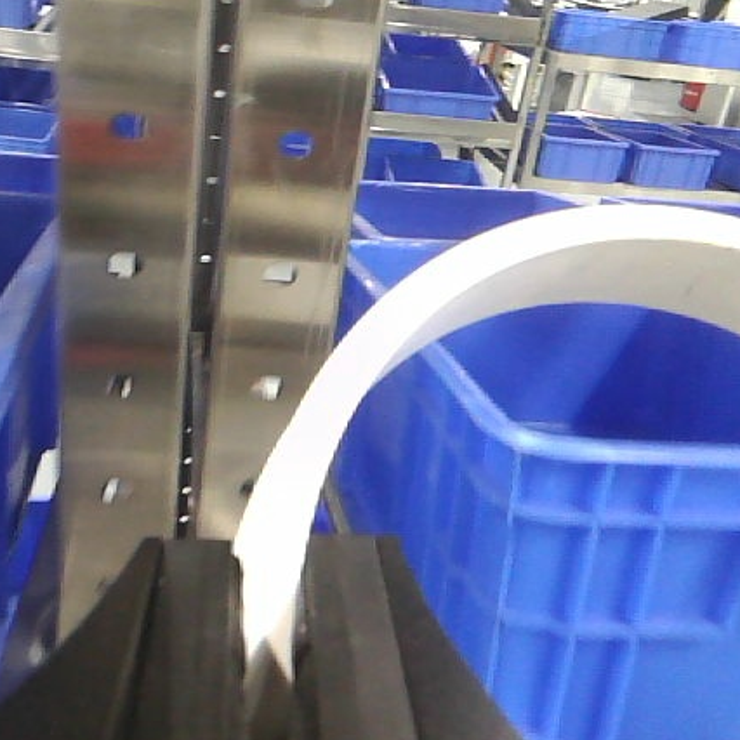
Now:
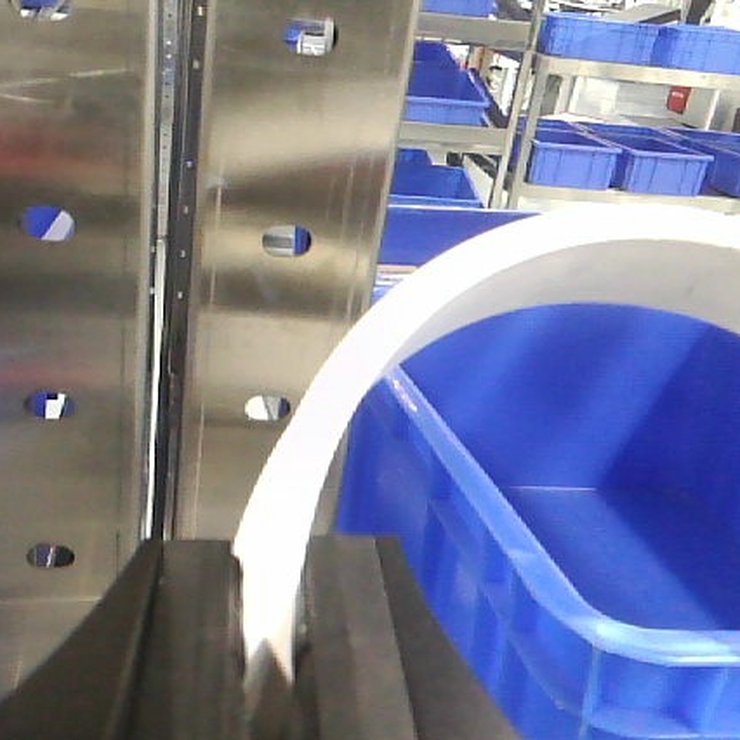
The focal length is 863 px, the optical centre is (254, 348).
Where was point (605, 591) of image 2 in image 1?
hidden
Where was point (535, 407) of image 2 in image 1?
[518, 348]
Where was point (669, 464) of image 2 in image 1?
[638, 402]
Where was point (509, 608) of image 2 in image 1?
[465, 441]
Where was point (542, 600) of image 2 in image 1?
[485, 422]
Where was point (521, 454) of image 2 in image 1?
[505, 391]
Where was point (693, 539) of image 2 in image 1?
hidden
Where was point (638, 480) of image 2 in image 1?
[610, 416]
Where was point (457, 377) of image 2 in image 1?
hidden
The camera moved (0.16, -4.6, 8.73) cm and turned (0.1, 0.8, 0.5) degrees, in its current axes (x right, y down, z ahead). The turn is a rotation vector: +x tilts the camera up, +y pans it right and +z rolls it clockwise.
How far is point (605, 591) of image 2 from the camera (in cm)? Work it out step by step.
Match in image 1: hidden, so can't triangulate
Depth by eye ≈ 55.8 cm
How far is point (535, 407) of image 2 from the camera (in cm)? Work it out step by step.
Match in image 1: (518, 348)
Lens distortion: small
Without the rotation = (518, 348) rotated by (-0.1, -0.8, -0.5) degrees = (505, 347)
Disparity in y = 347 - 407 = -60 px
Pixels from centre = 347 - 348 = -1 px
Depth = (focal length · move down - pixels from centre · move ahead) / disparity = (863 · (-4.6) - (-1) · 8.73) / (-60) = (-3969.8 - (-8.73)) / (-60) = -3961.07 / (-60) = 66.0 cm
